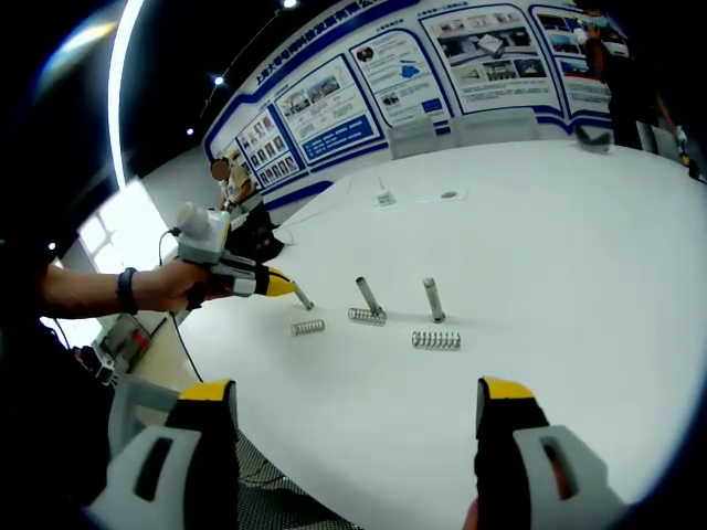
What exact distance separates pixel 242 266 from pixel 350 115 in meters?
2.374

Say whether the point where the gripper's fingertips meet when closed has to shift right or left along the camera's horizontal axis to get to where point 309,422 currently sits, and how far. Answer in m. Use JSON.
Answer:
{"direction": "left", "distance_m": 0.055}

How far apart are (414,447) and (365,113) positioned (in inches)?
99.31

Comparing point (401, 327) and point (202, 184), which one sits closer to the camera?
point (401, 327)

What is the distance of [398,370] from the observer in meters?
0.223

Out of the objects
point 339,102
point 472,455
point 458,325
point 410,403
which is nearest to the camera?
point 472,455

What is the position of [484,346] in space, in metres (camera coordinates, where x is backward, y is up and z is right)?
(-0.199, -0.072, 0.127)

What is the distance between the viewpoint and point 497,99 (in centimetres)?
125.5

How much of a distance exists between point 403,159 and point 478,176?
1.950ft

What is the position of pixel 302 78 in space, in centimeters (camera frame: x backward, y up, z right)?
(-186.1, 217.4, -61.6)

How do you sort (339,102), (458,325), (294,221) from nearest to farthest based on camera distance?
(458,325) → (294,221) → (339,102)

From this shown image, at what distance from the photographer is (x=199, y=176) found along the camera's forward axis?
3603 millimetres

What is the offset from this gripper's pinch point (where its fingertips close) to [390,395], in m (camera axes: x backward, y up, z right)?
(-0.077, -0.057, 0.028)

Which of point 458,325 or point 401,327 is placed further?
point 401,327

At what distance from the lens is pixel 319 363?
0.271 m

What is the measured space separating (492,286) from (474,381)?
12.7cm

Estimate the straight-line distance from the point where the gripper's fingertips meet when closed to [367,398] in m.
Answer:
0.106

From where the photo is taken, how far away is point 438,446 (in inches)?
5.66

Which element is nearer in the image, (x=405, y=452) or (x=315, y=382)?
(x=405, y=452)

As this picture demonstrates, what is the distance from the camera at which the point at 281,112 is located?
2.303 m

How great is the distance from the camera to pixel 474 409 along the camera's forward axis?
0.513 feet

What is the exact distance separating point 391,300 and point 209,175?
508.0 cm

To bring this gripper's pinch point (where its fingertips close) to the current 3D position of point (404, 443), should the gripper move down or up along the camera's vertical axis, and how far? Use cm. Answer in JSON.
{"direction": "down", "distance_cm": 8.4}

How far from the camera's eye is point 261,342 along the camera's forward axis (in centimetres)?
35.1

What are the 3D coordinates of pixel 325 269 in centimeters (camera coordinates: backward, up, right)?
(-45.5, 0.7, -6.3)

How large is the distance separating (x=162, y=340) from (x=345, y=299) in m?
3.888

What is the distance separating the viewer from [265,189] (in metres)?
3.493
